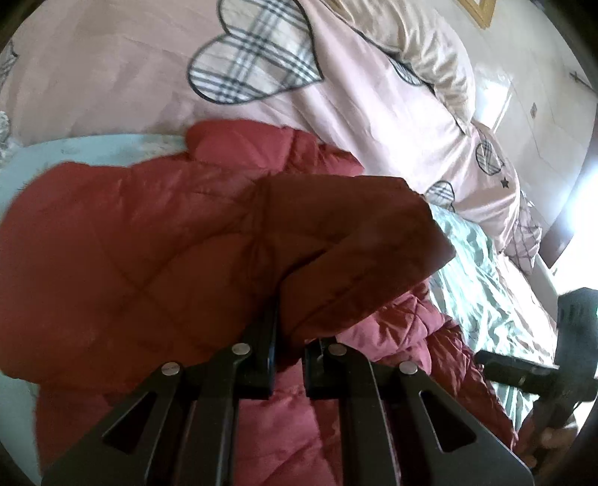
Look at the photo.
### From the camera, how far is the point at (x=301, y=152)?
1. 43.9 centimetres
2. 28.8 centimetres
2

### Can you tell me whether the point at (x=324, y=380) or the point at (x=369, y=79) is closer to the camera?
1. the point at (x=369, y=79)
2. the point at (x=324, y=380)
2

### Quick one: depth of the point at (x=152, y=81)?
1. 14.9 centimetres
2. 10.4 centimetres
3. 21.4 centimetres
3

### Does the point at (x=405, y=311) lie beyond 46 centimetres of the camera?
1. No
2. Yes
1

### Taking the point at (x=453, y=329) as the reference, how far behind it is the point at (x=469, y=336) in depth?
1. 9.3 centimetres
2. 3.9 centimetres
3. 2.5 centimetres
4. 6.0 centimetres
2

### Quick check: how far is the point at (x=152, y=81) from the point at (x=324, y=380)?
1. 17.7 centimetres
2. 36.5 centimetres
3. 25.4 centimetres
2

